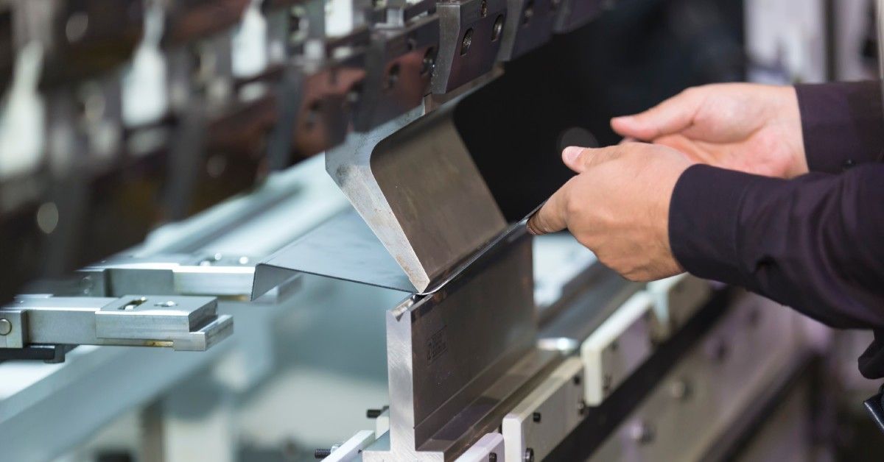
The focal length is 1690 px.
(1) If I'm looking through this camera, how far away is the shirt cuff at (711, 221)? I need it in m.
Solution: 1.35
